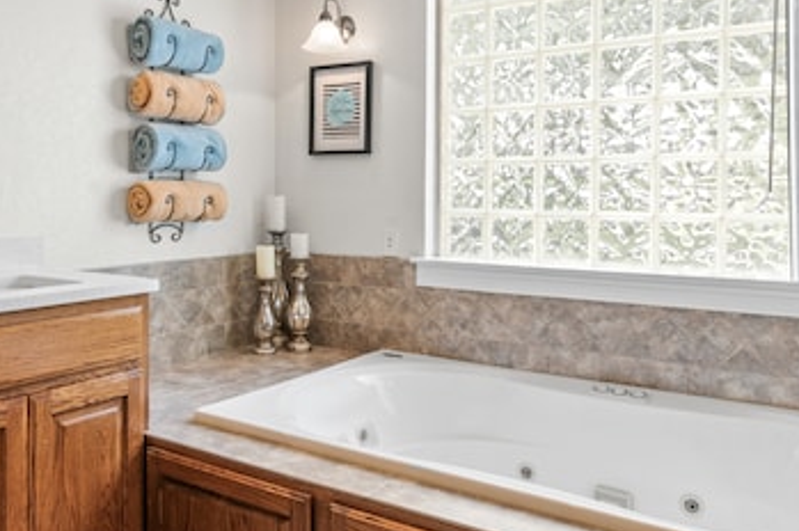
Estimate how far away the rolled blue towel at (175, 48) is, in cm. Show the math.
Edge pixels: (126, 36), (225, 57)
Physical span ≈ 40.5 cm
Apparent span = √((225 - 126)² + (57 - 36)²) = 101 px
Focal length ≈ 720 px
Distance from the camera = focal length × physical span / apparent span = 720 × 40.5 / 101 = 288.7 cm
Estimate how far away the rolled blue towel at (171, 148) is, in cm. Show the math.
Edge pixels: (127, 147), (227, 147)
Physical span ≈ 40.1 cm
Apparent span = 227 - 127 = 100 px
Distance from the camera = focal length × physical span / apparent span = 720 × 40.1 / 100 = 288.7 cm
